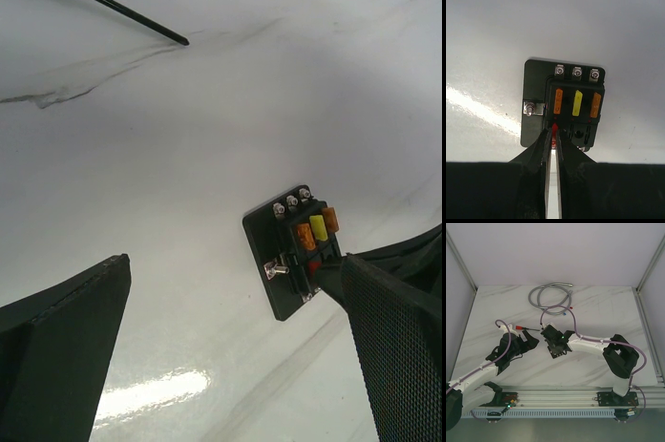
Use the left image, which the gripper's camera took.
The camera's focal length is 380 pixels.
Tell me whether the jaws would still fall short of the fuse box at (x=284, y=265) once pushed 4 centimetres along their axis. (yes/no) Yes.
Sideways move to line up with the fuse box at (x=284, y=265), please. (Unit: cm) Right by 4.2 centimetres.
